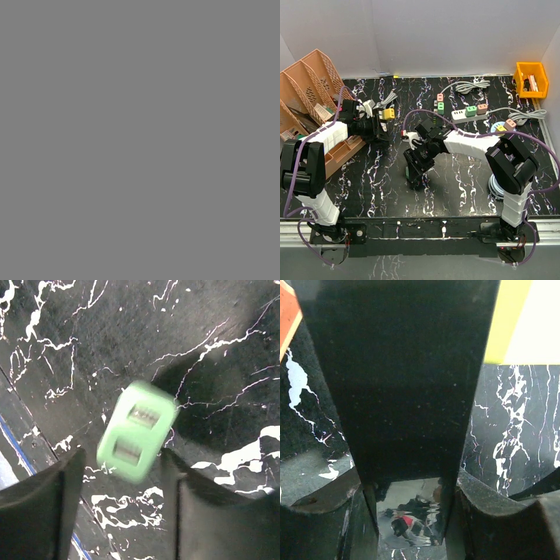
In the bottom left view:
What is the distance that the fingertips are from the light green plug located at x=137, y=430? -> around 1.0 inches
